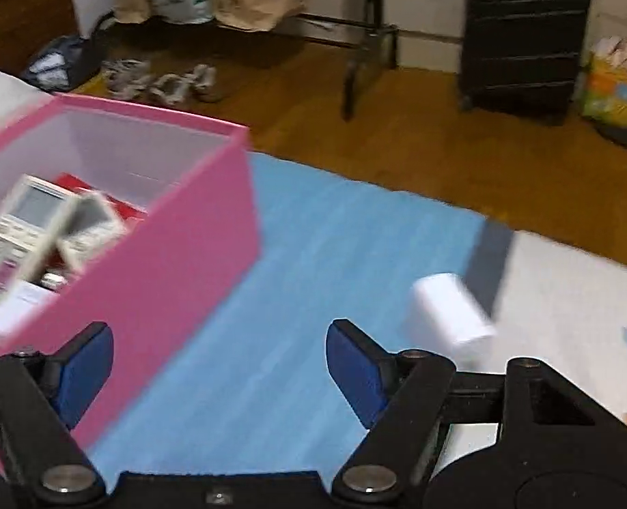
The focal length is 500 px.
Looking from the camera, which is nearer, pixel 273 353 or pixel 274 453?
pixel 274 453

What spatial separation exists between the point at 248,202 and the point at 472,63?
123.2cm

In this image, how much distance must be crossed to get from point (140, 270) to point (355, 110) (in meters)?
1.242

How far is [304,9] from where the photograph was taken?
65.63 inches

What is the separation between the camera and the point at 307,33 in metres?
1.700

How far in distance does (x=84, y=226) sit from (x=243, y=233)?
126 millimetres

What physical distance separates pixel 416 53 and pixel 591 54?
58.6 cm

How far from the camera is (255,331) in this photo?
1.102 ft

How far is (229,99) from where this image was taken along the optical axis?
1455 mm

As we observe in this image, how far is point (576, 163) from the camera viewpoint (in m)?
1.267

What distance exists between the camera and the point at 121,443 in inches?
10.56

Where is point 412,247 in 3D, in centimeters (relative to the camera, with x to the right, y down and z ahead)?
(7.8, -0.5, 39.8)

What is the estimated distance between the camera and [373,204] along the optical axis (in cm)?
44.0

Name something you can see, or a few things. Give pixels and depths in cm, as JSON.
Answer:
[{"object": "bed", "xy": [293, 359], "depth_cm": 31.9}, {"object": "pink box", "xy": [170, 263], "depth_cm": 27.9}, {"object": "charger plug", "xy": [450, 311], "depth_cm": 27.9}]

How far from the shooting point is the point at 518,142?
132.4 centimetres

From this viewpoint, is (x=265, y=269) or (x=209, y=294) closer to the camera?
(x=209, y=294)

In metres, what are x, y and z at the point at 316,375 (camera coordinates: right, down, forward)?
(0.003, 0.074, 0.311)

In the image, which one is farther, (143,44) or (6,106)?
(143,44)
